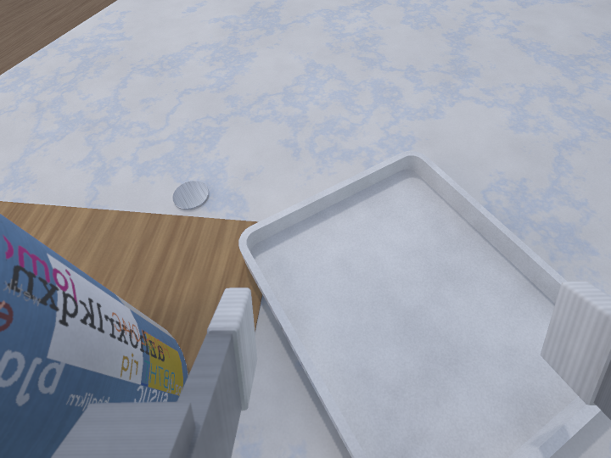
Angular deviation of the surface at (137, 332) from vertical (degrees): 0
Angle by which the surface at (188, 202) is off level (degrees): 0
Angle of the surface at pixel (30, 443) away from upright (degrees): 0
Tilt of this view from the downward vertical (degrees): 33
